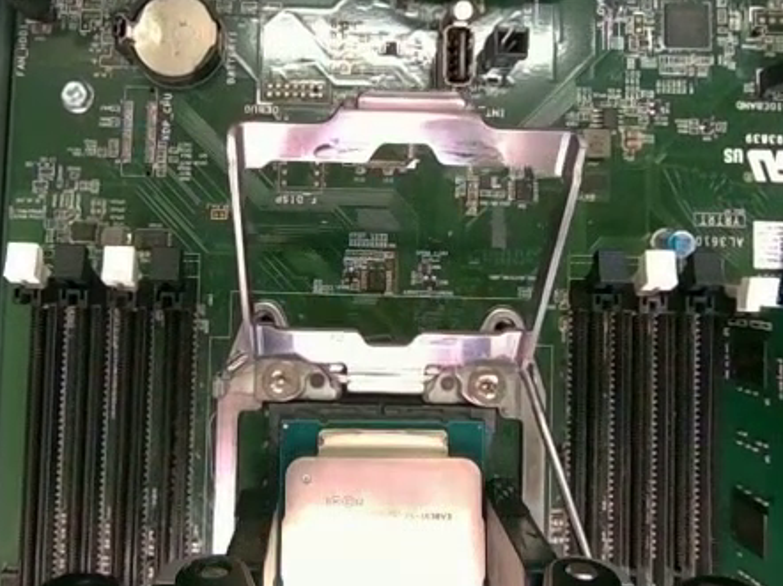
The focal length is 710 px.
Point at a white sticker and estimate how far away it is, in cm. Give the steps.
Location: (778, 241)
Endpoints: (779, 222), (779, 268)
Apparent size = 268 - 222 = 46 px
Physical size ≈ 1.1 cm
Distance from the camera = focal length · physical size / apparent size = 710 · 1.1 / 46 = 17.0 cm
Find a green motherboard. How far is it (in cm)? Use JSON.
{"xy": [649, 59], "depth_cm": 16.9}
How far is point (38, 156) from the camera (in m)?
0.166
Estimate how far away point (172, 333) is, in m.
0.161
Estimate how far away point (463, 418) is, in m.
0.157
